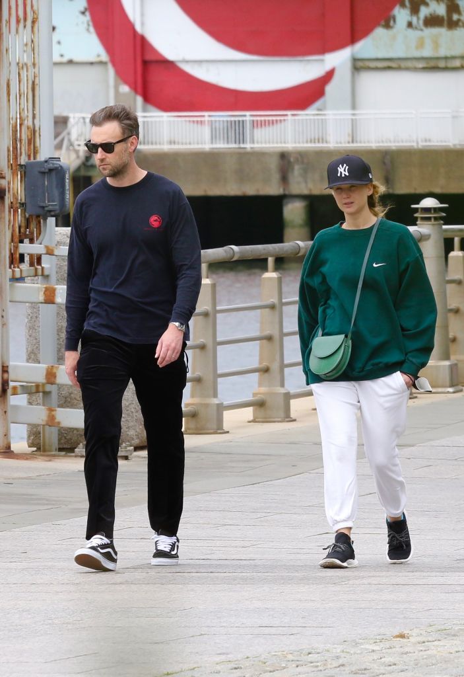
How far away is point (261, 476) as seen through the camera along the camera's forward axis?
54.6 ft

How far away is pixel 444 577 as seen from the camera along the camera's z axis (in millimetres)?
11227

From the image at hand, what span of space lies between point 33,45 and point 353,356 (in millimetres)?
7188

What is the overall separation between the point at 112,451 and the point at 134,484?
14.5 ft

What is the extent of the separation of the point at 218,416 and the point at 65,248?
271 centimetres

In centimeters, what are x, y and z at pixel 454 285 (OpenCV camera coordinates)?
(172, -41, 2606)

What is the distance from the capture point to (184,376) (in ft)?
39.8

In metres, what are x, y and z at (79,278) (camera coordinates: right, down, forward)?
(-0.55, -0.21, 12.10)

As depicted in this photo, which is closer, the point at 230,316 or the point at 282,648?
the point at 282,648

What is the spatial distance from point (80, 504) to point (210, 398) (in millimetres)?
5732

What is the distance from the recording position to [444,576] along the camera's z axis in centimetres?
1128

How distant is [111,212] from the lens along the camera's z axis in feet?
38.9

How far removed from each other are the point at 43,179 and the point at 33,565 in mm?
6624

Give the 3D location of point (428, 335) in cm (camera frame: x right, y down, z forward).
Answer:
(69, -1, 1191)

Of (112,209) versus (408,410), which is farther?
(408,410)

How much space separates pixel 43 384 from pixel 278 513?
4.37 meters

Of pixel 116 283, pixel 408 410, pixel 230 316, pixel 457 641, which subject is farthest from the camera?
pixel 230 316

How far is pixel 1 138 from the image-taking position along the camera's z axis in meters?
18.2

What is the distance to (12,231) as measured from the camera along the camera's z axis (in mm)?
18453

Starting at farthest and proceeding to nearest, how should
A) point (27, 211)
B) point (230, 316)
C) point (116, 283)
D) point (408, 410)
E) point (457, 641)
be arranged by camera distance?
point (230, 316) > point (408, 410) > point (27, 211) > point (116, 283) > point (457, 641)

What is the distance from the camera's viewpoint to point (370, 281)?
11781 mm

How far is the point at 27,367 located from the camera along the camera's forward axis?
18234mm

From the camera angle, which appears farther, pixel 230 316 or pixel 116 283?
pixel 230 316
